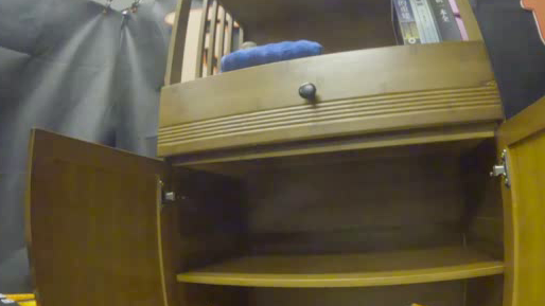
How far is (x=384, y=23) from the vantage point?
82.3cm

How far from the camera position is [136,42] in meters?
0.995

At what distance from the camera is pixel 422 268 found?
45.2 centimetres

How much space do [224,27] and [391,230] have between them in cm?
73.1

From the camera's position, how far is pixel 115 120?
35.81 inches

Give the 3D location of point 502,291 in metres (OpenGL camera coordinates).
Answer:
(0.326, -0.224, -0.368)

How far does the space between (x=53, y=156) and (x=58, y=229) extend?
0.094 meters

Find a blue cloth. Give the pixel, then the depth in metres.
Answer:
[270,54], 0.531 metres

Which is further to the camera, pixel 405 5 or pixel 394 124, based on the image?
pixel 405 5

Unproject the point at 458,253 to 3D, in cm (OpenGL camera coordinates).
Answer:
(33.4, -20.5, -52.3)

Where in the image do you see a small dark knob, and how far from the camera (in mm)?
(309,90), 452 mm

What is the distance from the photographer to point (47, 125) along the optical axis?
0.732 metres

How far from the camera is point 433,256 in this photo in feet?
1.754

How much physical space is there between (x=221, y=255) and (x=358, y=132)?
42.8 cm

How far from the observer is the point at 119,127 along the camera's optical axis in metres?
0.902

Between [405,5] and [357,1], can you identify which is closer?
[405,5]

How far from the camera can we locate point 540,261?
258 mm

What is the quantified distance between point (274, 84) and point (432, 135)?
0.237 meters

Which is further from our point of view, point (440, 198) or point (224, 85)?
point (440, 198)
